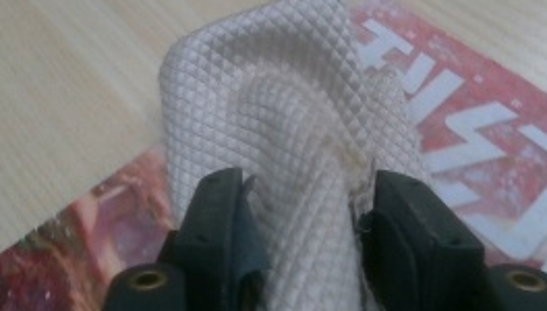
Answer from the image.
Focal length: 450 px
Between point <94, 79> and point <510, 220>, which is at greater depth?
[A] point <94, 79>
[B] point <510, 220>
[A]
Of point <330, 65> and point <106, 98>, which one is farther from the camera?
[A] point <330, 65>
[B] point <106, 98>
[B]
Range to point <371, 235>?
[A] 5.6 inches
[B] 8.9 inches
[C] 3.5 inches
[C]
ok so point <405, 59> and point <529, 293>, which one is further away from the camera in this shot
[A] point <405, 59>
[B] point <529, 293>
[A]
